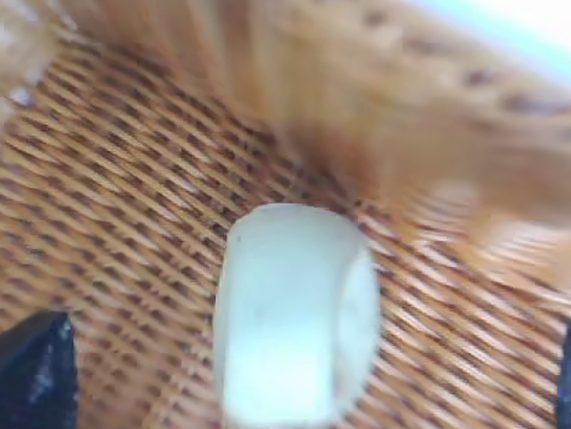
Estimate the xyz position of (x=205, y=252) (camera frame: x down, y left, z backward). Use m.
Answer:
(0.013, 0.027, -0.244)

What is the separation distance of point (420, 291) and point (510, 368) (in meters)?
0.037

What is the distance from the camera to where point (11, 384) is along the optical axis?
0.100m

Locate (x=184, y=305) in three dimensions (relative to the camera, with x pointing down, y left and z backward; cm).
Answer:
(3.0, 3.4, -24.2)

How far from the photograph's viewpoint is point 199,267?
243 millimetres

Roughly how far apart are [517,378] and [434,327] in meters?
0.030

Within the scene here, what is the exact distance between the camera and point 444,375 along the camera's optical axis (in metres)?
0.230

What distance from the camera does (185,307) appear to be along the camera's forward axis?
9.53 inches

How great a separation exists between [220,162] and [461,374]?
107 mm

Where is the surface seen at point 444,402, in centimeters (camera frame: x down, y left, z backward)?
(6.0, -5.1, -22.9)

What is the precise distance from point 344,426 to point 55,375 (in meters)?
0.136

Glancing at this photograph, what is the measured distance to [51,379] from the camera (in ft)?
0.371

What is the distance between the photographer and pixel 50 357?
0.367ft

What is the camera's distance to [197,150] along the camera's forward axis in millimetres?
249

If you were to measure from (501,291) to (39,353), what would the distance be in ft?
0.535

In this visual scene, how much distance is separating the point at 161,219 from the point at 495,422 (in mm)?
129

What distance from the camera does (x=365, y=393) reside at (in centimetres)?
23.2

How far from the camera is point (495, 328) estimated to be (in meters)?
0.230
